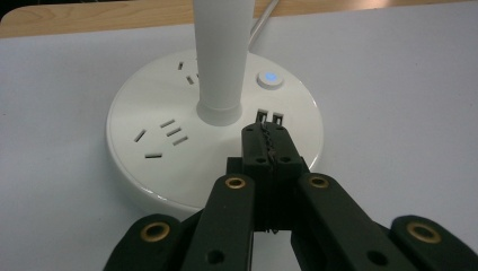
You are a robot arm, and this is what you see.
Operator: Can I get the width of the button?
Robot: 1.6cm
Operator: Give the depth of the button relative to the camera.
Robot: 14.9cm
